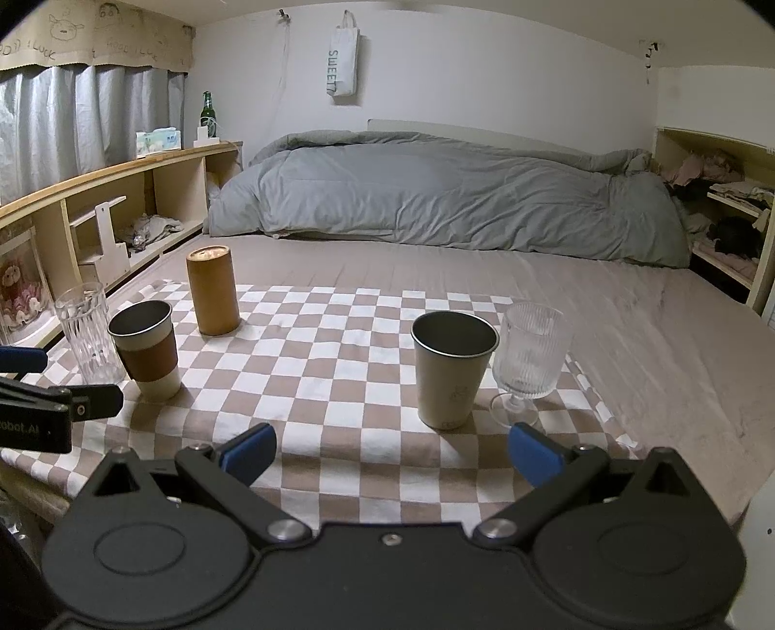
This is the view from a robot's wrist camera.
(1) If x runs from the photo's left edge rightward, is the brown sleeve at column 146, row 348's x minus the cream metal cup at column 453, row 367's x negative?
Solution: yes
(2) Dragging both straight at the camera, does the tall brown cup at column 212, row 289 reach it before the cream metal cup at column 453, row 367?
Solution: no
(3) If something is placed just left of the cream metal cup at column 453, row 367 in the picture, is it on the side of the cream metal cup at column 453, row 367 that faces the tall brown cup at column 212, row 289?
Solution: yes
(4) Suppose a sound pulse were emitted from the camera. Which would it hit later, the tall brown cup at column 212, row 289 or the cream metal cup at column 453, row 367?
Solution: the tall brown cup
